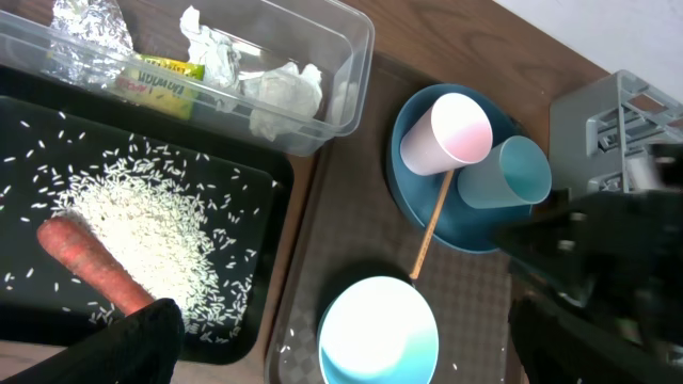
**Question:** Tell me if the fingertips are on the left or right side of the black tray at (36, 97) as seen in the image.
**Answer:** right

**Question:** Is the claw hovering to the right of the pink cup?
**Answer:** no

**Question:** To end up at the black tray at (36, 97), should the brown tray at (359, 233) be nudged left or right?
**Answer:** left

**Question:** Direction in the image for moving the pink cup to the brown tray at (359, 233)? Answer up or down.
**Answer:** down

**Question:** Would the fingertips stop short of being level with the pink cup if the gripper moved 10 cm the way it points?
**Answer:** yes

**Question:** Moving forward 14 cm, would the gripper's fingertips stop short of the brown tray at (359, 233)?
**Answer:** yes

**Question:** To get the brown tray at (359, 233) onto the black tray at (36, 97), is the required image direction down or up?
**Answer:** up

